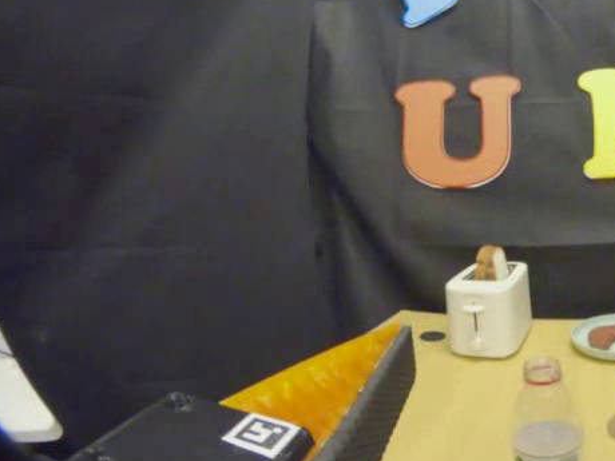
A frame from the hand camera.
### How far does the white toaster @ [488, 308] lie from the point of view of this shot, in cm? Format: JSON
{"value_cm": 72.0}

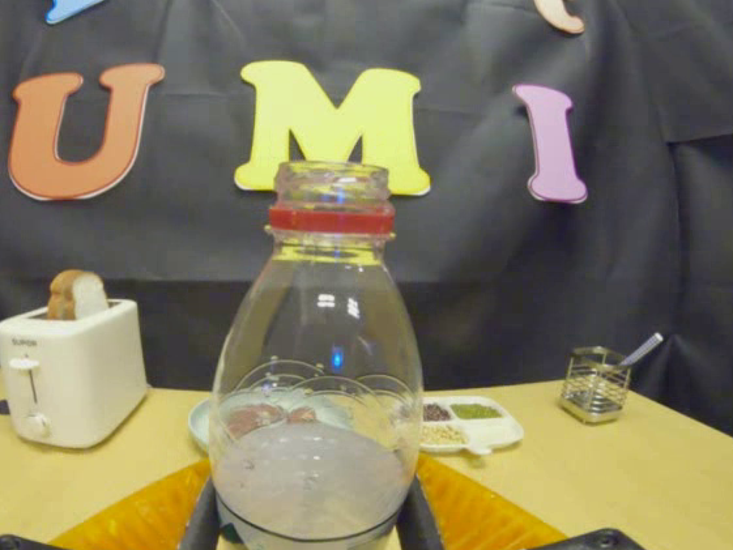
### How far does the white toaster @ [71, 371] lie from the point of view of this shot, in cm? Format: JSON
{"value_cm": 37.3}

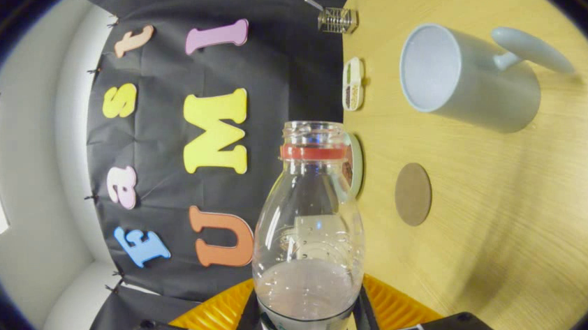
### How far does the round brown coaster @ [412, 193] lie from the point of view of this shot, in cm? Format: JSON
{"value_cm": 31.6}

